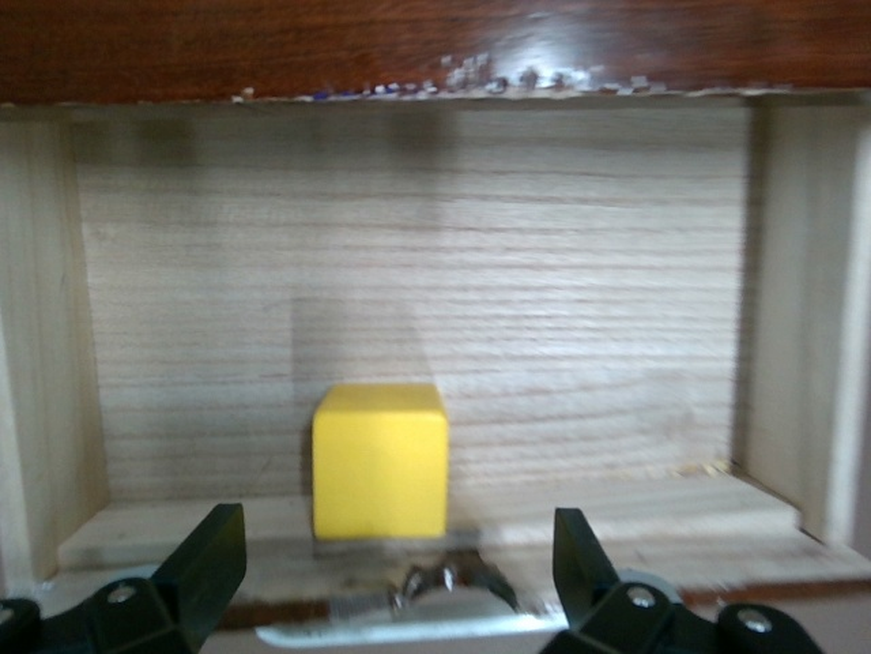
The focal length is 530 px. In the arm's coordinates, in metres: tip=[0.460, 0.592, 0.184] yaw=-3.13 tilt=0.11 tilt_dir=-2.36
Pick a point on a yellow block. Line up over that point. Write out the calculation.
Yellow block: at (379, 448)
Where the gripper would land: (402, 486)
Error right in the picture ~ -0.009 m
Error up in the picture ~ 0.014 m
Picture right, in the arm's axes = (cos(yaw), sin(yaw)) = (cos(-3.13), sin(-3.13)) = (-1.000, -0.012)
Picture up, in the arm's axes = (-sin(yaw), cos(yaw)) = (0.012, -1.000)
Move = error right * picture right + error up * picture up = -0.009 * (-1.000, -0.012) + 0.014 * (0.012, -1.000) = (0.009, -0.014) m
Target = tip + move = (0.460, 0.592) + (0.009, -0.014) = (0.469, 0.578) m
Distance to move = sqrt(0.009**2 + (-0.014)**2) = 0.017 m
Already lined up (within 0.02 m)? 0.017 < 0.02, so yes
